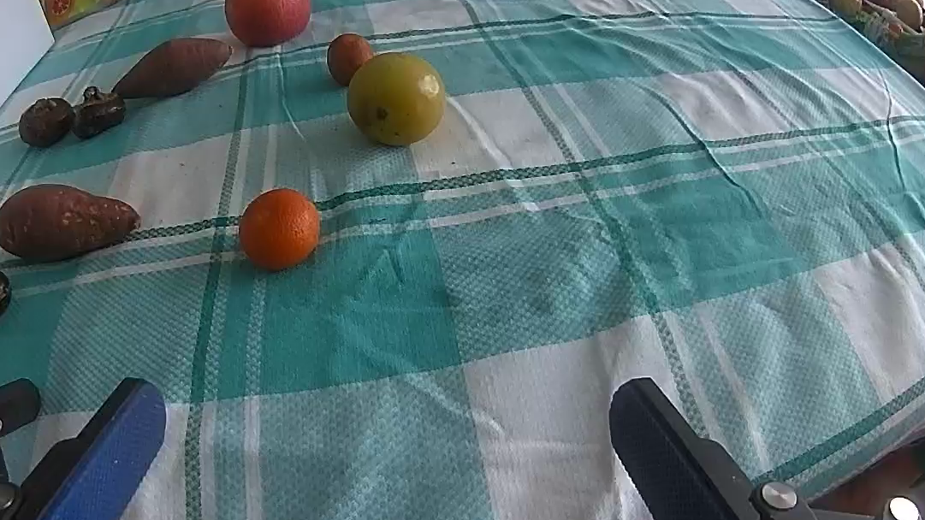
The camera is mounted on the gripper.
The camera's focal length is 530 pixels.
will need to grip the yellow fruit seen at (393, 91), how wide is it
(Unit: cm)
4.9
How far are the yellow fruit seen at (393, 91) and the dark brown round fruit seen at (45, 121) from each other in cm?
26.3
